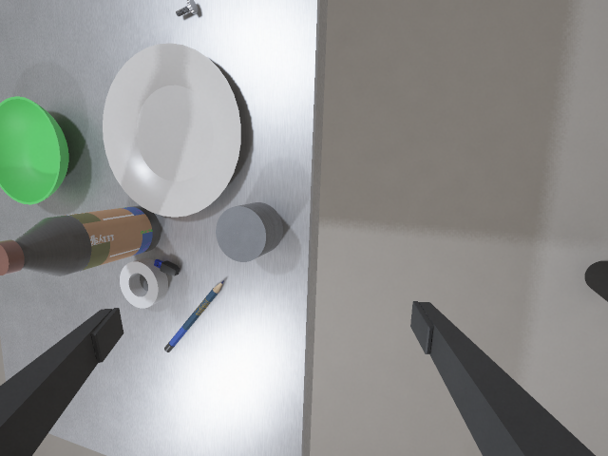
Who's farther from the camera here, the bolt at pixel <188, 9> or the pencil at pixel <193, 317>? Answer: the pencil
Say how far the cylinder at pixel <249, 231> is from the plug at pixel <167, 267>. Answer: around 5.9 inches
How far do you reckon the bottle at pixel <81, 241> is from the bowl at pixel <30, 151>? Answer: around 10.2 inches
